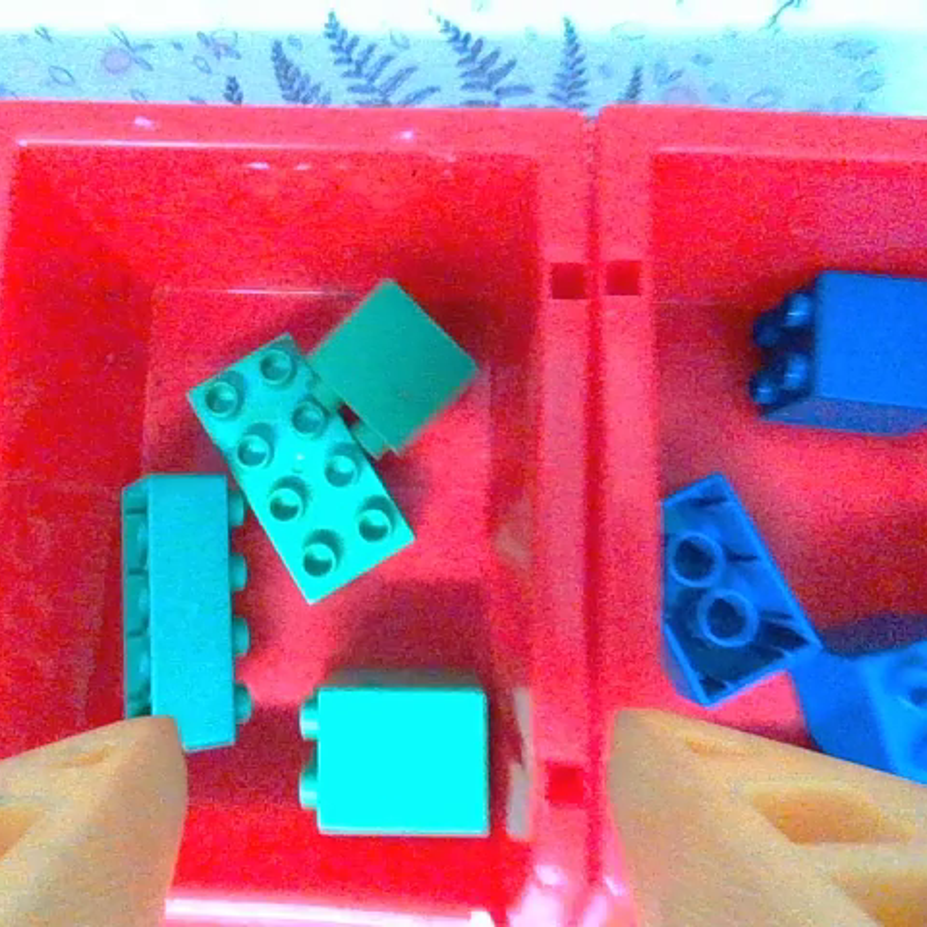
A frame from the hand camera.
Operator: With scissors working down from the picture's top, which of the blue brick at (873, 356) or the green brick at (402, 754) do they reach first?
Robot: The blue brick.
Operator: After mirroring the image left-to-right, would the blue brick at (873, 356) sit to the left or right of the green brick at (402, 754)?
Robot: Left.
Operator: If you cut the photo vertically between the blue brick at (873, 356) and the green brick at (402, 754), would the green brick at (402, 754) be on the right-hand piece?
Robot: No.
